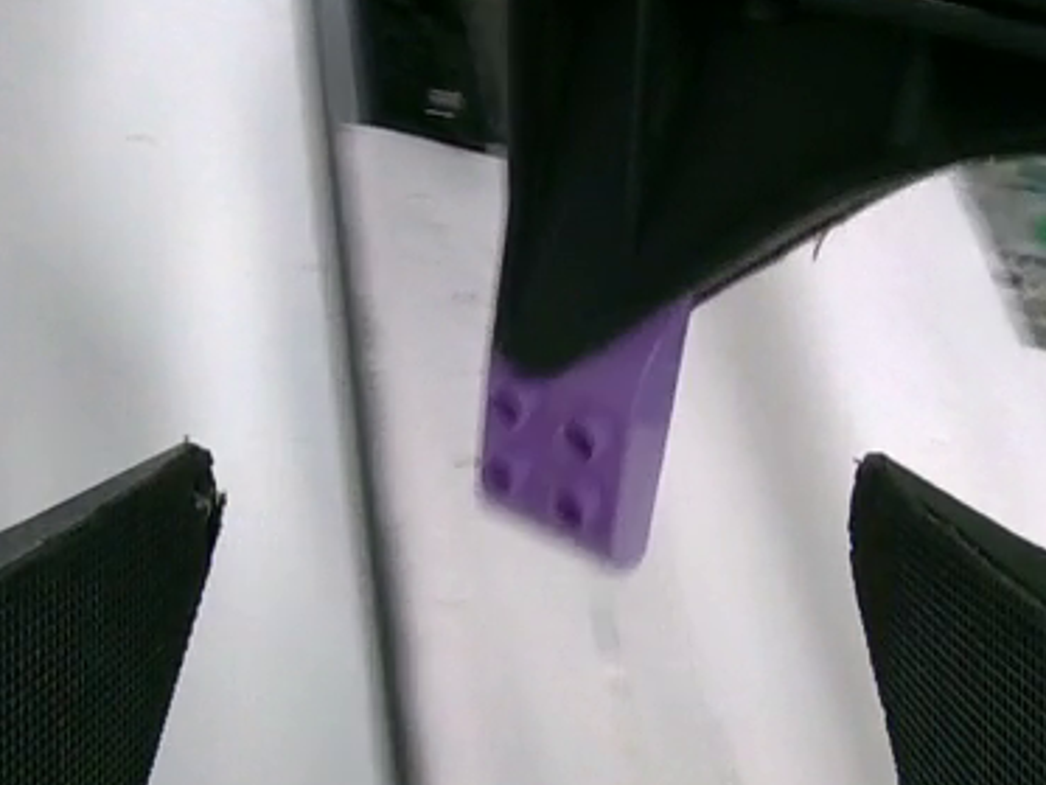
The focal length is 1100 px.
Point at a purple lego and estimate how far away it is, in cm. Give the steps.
Pixel: (579, 438)
Edge pixels: (486, 406), (665, 437)
Size in pixels = sqrt((665 - 486)^2 + (437 - 406)^2) = 182 px
Real size ≈ 3.3 cm
Distance = focal length * real size / size in pixels = 1100 * 3.3 / 182 = 19.9 cm
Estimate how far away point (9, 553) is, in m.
0.103
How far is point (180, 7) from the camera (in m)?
0.474
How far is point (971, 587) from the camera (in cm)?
10.5
